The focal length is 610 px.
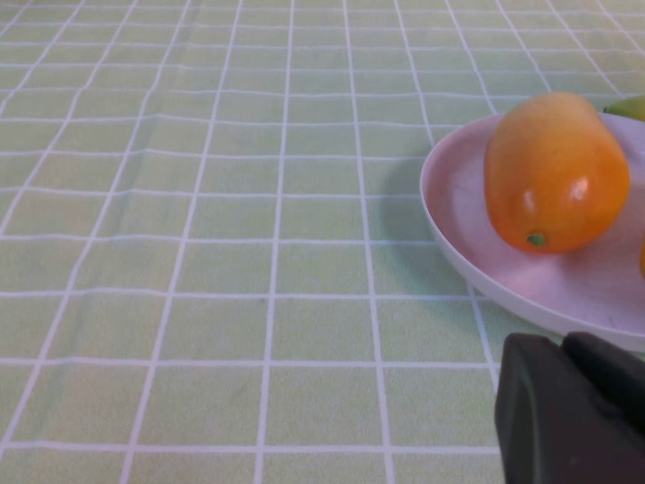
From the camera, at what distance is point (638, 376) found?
0.309 feet

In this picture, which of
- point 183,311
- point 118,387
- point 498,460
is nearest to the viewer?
point 498,460

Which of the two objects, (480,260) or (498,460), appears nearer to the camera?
(498,460)

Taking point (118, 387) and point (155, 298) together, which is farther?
point (155, 298)

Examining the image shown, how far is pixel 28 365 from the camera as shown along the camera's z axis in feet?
0.863

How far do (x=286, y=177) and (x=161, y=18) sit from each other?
0.871 ft

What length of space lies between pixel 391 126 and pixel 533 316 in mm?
188

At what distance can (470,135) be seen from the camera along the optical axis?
36.8cm

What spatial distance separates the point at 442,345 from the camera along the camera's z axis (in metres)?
0.271

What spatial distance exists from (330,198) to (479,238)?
8.6cm

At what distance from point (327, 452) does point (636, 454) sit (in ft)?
0.571

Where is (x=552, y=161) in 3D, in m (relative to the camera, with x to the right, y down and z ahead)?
(0.104, -0.039, 0.273)

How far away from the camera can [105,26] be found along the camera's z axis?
0.527 metres

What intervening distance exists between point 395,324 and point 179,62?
304mm

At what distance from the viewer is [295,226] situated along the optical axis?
331 mm

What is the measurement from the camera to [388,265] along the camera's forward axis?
30.8 cm

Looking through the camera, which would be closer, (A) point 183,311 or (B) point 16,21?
(A) point 183,311

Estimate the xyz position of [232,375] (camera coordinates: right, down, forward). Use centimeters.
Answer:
(-3.7, 5.3, 25.9)

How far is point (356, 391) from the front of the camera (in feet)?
0.830

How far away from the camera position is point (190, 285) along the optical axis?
29.8cm

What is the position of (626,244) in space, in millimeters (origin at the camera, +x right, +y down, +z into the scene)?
(159, -3, 317)

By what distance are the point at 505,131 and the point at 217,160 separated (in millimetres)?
172

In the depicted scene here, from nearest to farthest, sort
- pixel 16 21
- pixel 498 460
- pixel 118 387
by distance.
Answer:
pixel 498 460 → pixel 118 387 → pixel 16 21
